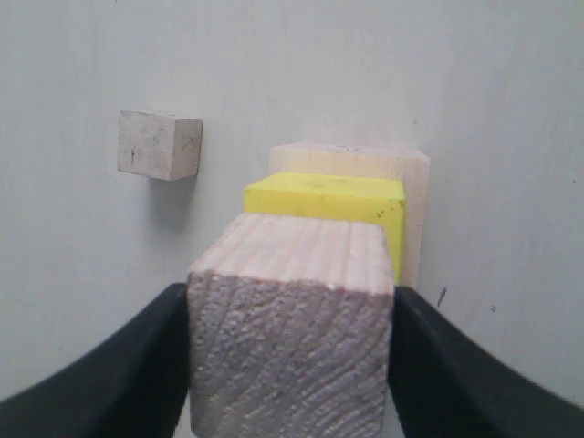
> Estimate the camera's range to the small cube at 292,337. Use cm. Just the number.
10
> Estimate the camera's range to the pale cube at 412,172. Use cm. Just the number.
21
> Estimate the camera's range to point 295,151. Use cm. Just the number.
22
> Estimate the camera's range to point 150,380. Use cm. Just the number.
8
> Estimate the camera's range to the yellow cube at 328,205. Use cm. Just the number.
16
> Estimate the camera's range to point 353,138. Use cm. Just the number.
29
